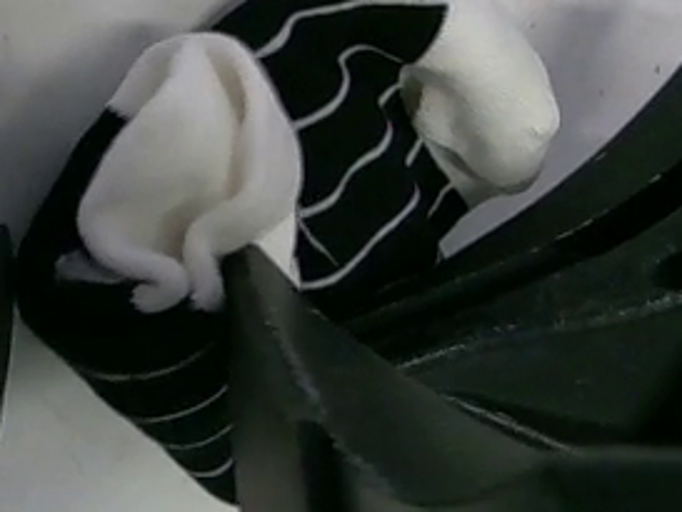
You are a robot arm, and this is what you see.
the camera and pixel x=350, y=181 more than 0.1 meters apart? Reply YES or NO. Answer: YES
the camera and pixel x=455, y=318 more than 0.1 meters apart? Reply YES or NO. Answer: YES
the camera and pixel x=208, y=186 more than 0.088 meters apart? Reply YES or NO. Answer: YES
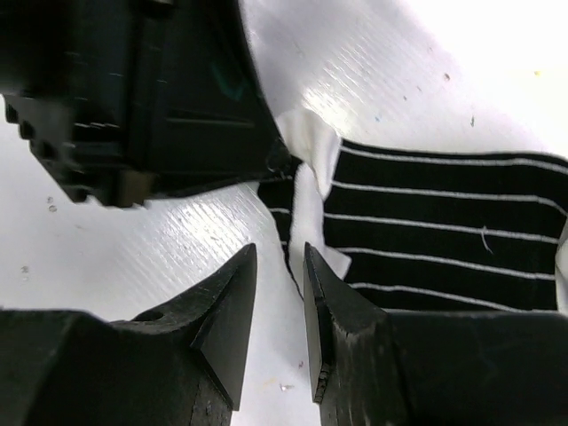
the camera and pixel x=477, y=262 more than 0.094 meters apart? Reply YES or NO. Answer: YES
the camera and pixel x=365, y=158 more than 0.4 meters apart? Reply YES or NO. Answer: NO
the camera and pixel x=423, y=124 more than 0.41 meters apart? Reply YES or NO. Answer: NO
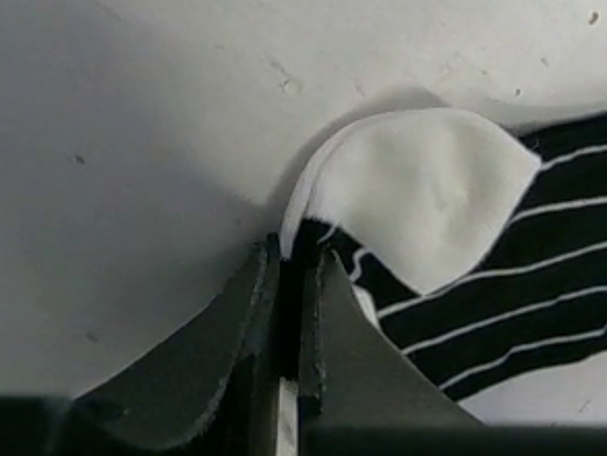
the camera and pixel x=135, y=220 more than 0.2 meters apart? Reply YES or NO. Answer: NO
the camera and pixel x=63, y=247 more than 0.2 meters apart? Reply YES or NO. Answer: NO
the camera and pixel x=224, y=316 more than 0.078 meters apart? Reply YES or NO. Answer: YES
